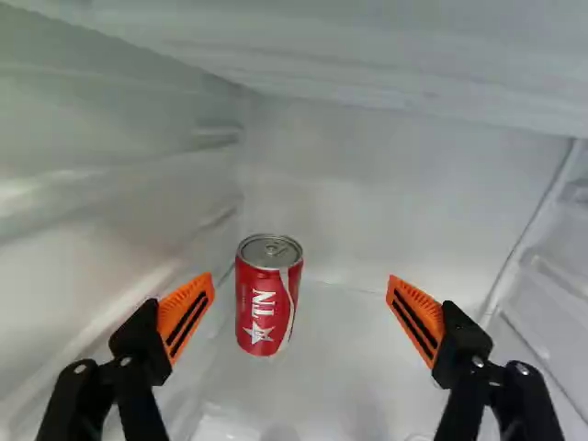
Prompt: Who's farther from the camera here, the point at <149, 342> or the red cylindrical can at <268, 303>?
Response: the red cylindrical can at <268, 303>

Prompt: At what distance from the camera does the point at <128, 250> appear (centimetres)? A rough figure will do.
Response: approximately 14cm

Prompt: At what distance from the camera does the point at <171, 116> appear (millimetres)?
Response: approximately 154mm

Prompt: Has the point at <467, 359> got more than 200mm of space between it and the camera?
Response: no

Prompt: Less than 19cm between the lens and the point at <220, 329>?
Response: no

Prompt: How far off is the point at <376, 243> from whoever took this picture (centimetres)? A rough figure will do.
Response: approximately 30cm

